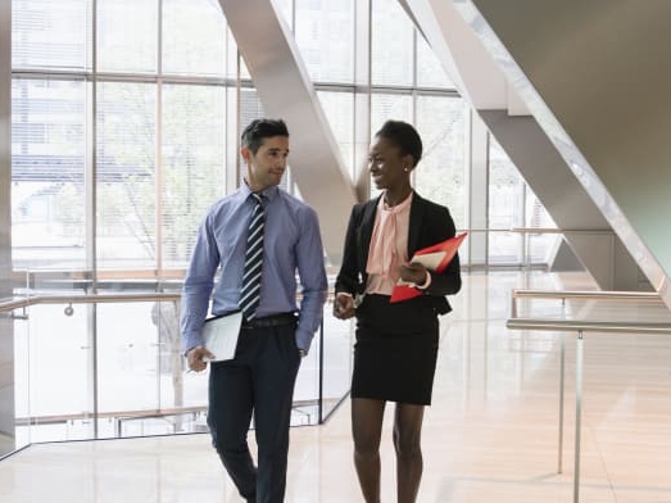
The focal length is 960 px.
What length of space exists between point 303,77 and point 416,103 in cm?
915

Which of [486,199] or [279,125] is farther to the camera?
[486,199]

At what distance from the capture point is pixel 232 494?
4.43 meters

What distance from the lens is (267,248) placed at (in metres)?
3.49

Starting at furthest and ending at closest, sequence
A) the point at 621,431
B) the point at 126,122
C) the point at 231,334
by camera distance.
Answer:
the point at 126,122
the point at 621,431
the point at 231,334

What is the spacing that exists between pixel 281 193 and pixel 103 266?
1217cm

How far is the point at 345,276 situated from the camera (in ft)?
11.8

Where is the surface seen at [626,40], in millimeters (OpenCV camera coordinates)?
(1039, -756, 3566)

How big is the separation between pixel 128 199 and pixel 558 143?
12.3 m

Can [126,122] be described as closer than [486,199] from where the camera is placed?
Yes

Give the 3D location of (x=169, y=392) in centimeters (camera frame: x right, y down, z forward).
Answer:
(-121, 103, 695)

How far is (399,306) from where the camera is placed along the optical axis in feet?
11.3

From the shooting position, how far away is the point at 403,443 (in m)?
3.49

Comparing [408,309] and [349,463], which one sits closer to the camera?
[408,309]

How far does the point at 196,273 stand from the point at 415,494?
1.15 m

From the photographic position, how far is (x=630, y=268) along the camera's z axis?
1477cm

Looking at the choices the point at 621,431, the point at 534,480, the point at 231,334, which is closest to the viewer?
the point at 231,334

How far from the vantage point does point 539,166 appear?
14129 mm

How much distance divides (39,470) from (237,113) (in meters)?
12.2

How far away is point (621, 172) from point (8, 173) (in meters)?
6.07

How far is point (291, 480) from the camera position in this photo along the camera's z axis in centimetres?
472

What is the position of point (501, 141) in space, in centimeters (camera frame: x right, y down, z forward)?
(235, -157, 1406)

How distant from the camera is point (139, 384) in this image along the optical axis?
21.5 feet
